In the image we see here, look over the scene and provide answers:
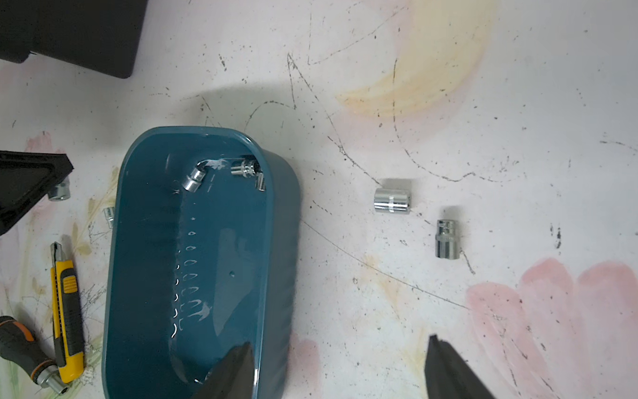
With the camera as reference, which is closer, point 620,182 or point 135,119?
point 620,182

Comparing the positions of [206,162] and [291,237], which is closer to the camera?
[291,237]

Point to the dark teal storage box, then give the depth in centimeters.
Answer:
(211, 286), 32.7 centimeters

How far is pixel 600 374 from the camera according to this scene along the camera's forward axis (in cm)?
19.6

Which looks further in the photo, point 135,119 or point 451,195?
point 135,119

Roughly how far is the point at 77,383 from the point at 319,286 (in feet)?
1.20

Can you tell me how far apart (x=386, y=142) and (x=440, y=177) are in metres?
0.05

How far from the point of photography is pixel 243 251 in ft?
1.02

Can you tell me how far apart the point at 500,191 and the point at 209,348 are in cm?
29.7

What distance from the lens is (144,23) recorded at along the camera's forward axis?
0.38 metres

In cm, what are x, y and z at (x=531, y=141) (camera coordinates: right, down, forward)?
(14.7, -3.7, 21.0)

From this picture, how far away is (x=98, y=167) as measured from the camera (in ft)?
1.36

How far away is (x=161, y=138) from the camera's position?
0.908 feet

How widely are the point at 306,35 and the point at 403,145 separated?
0.13m

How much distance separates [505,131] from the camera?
21.6 centimetres

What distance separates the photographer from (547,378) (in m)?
0.21

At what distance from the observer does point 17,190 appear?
266 mm

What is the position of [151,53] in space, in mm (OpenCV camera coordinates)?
(-195, -160, 373)
